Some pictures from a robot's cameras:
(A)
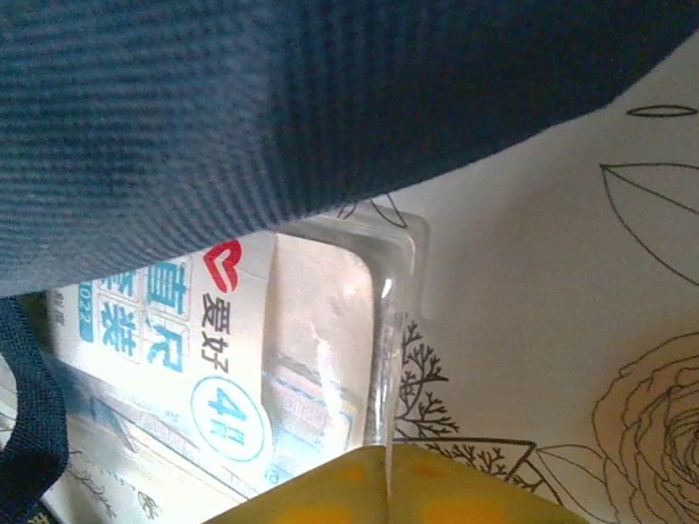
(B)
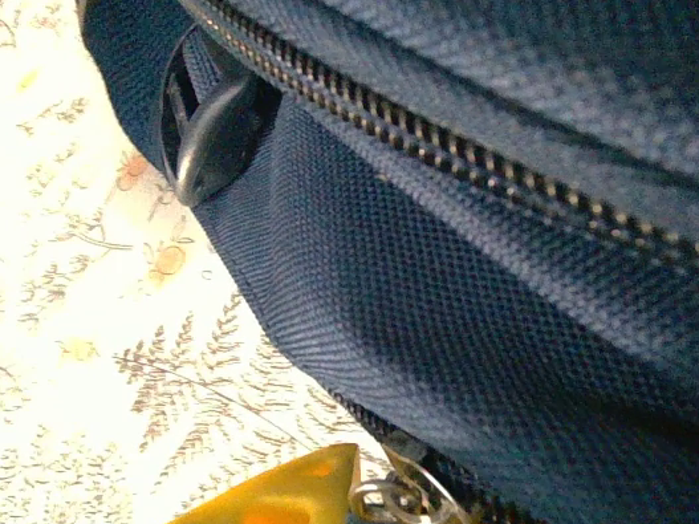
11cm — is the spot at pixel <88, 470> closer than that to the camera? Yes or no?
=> no
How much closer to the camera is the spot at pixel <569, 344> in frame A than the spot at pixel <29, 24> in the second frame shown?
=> 26.5cm
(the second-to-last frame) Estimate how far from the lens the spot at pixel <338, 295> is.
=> 9.5cm
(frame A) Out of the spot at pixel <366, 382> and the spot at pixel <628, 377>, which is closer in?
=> the spot at pixel <628, 377>
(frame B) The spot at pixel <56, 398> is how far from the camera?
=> 18.1cm
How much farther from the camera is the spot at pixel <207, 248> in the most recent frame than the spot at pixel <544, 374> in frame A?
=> 10.2cm
